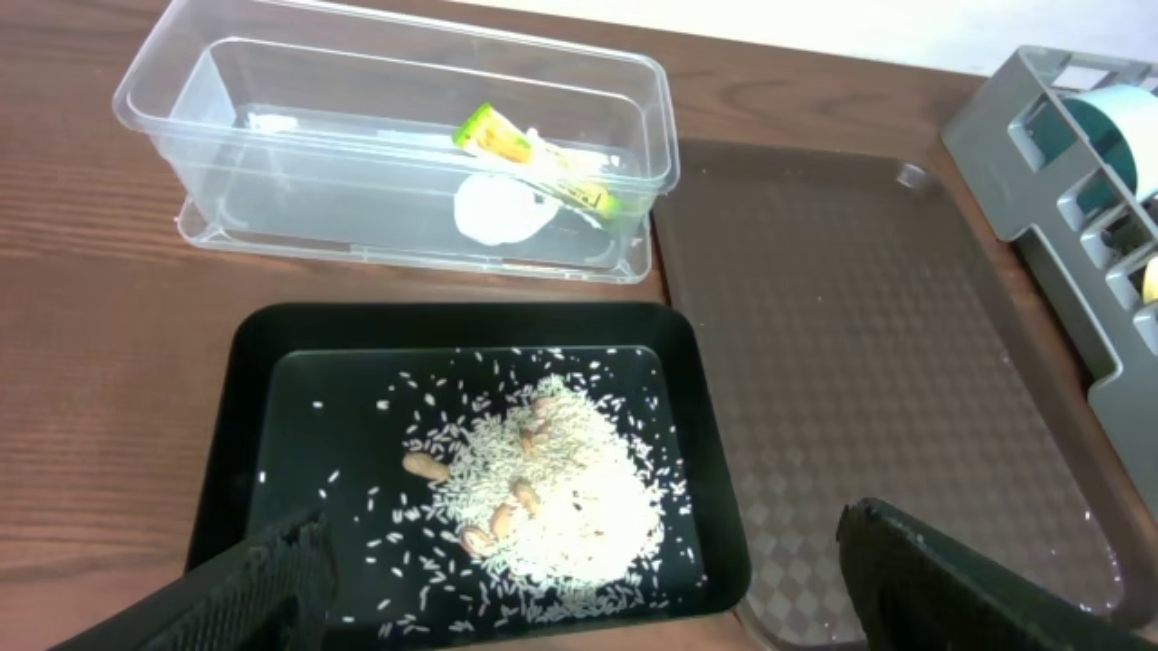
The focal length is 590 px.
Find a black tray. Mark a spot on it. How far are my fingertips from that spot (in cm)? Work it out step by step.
Where the fingertips would meet: at (577, 535), depth ≈ 9.5 cm
Black tray: at (319, 355), depth ≈ 36.3 cm
Ahead = object depth − fingertip depth = 36.3 − 9.5 = 26.8 cm
Right of the fingertips ≈ -16.2 cm
Down from the fingertips ≈ -1.6 cm
Distance = √(ahead² + right² + down²) = √(26.8² + (-16.2)² + (-1.6)²) = 31.4 cm
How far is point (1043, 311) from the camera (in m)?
0.506
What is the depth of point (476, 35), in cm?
40.9
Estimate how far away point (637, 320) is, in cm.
39.3
